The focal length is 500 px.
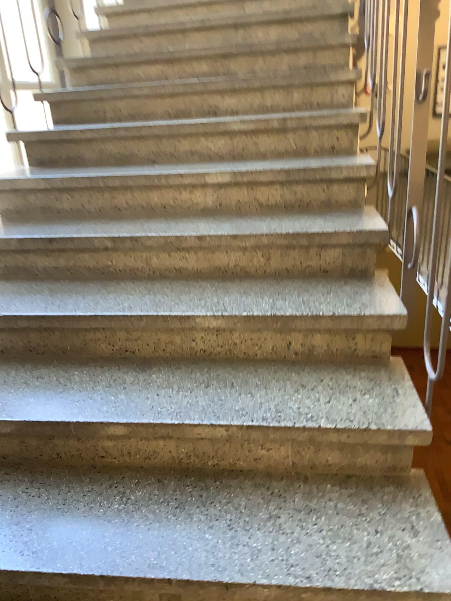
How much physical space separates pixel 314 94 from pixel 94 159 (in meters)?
1.06

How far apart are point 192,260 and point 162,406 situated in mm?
599

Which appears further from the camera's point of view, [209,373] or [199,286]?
[199,286]

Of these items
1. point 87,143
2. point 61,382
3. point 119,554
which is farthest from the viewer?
point 87,143

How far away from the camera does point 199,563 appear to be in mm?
1050

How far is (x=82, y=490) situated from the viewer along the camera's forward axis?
128cm

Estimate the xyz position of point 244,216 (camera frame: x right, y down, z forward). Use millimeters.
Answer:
(74, -293, 1877)

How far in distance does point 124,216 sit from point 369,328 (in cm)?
104

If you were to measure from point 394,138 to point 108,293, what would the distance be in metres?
1.05

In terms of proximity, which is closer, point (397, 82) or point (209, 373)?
point (209, 373)

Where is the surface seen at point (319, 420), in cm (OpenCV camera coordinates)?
(23, 31, 121)

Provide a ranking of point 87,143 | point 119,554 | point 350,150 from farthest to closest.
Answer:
1. point 87,143
2. point 350,150
3. point 119,554

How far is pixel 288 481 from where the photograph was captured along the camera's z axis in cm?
128

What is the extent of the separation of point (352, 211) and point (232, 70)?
45.8 inches

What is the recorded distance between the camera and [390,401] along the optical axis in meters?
1.27

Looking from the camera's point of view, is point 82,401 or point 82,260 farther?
point 82,260

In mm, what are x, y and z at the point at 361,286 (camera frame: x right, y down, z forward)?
(435, -24, 1586)

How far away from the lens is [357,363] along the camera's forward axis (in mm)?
1453

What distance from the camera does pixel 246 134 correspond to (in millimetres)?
2217

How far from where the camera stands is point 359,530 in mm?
1110

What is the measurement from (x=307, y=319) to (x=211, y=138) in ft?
3.70

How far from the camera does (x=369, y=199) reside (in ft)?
6.11

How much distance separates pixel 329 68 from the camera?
7.92 feet
